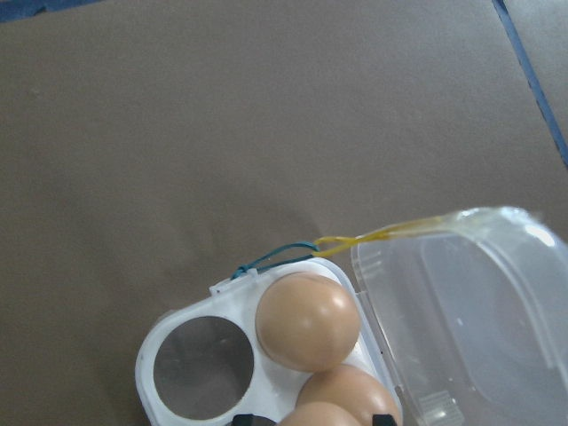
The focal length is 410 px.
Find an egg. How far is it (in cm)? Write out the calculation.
Location: (308, 323)
Edges: (256, 322), (359, 322)
Size in pixels = 359 - 256 = 103 px
Physical size ≈ 4.3 cm
Distance from the camera = focal length * physical size / size in pixels = 410 * 4.3 / 103 = 17.1 cm
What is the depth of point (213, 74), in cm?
21.7
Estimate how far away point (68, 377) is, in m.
0.177
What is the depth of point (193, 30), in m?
0.216
